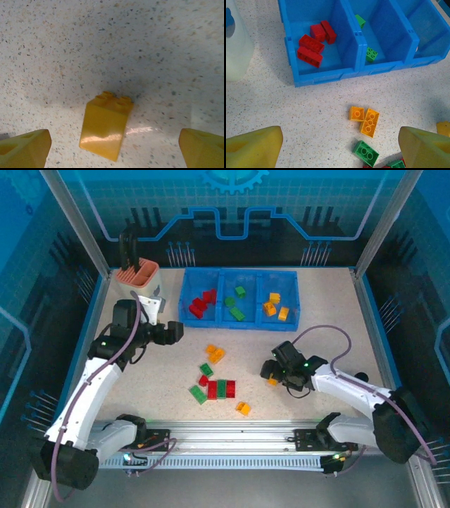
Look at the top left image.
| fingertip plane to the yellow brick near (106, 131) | 0.6 centimeters |
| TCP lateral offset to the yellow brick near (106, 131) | 0.6 centimeters left |
